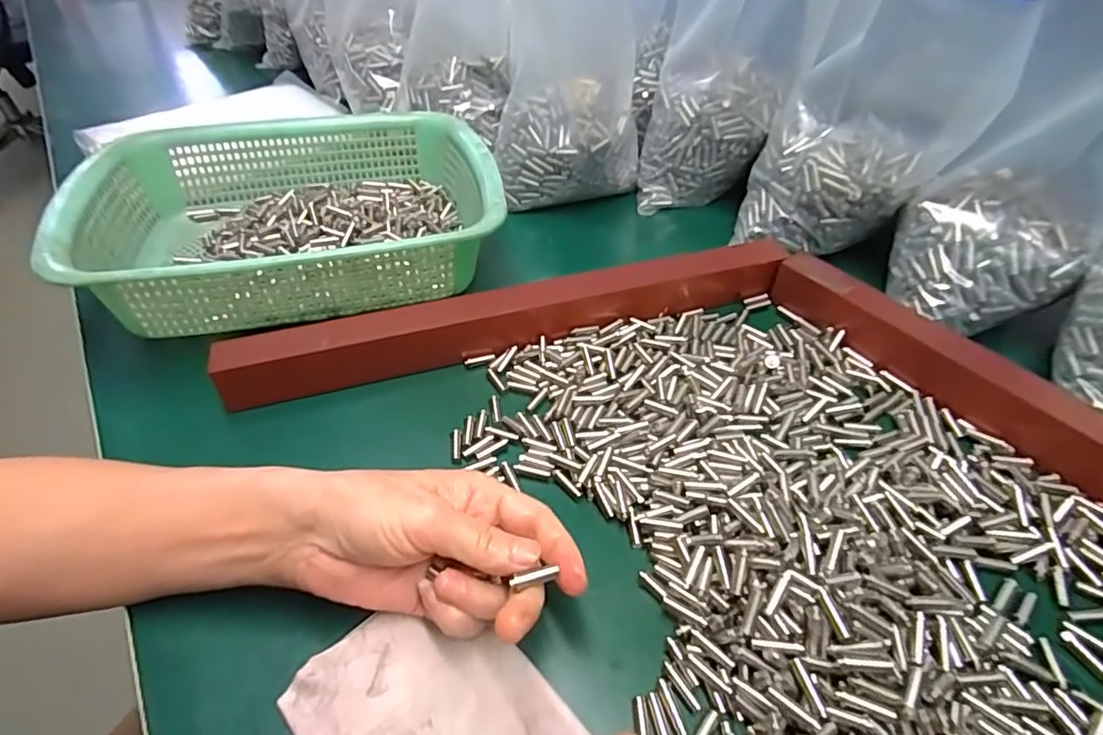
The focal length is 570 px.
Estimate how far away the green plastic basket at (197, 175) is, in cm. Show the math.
Opposite edges: (33, 243), (505, 207)
Physical size ≈ 37.3 cm
Size in pixels = √((505 - 33)² + (243 - 207)²) = 473 px
Distance from the camera = focal length · physical size / size in pixels = 570 · 37.3 / 473 = 44.9 cm
